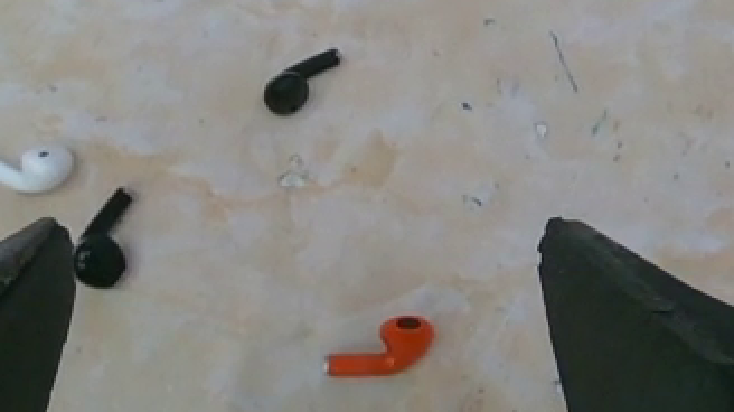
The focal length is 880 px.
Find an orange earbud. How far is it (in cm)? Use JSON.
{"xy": [408, 334], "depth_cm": 24.8}
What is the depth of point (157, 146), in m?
0.288
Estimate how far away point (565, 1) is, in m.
0.315
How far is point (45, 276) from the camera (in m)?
0.132
